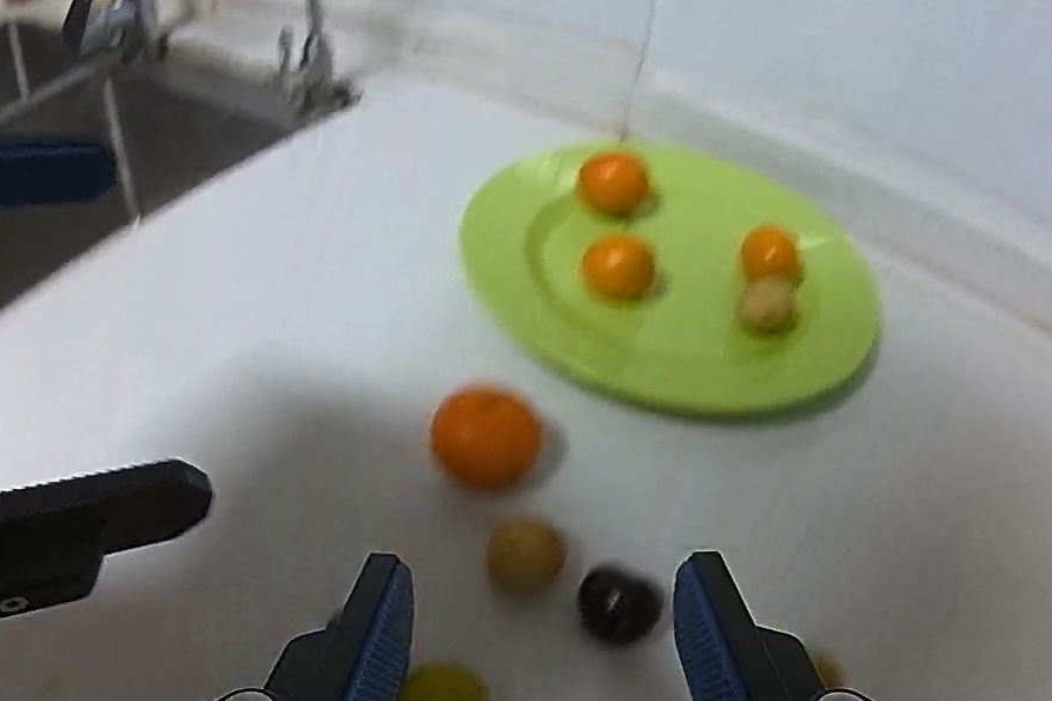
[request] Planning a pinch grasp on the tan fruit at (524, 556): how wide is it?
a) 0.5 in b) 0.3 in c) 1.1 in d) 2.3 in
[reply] c
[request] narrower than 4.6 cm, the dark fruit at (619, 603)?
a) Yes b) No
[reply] a
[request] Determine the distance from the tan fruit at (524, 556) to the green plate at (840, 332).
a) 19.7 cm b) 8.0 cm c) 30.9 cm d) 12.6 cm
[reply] a
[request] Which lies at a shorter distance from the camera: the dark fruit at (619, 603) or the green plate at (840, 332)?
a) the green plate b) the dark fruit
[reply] b
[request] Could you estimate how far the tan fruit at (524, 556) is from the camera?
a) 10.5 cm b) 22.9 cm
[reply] b
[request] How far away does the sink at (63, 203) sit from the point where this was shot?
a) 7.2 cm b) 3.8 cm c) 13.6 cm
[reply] c
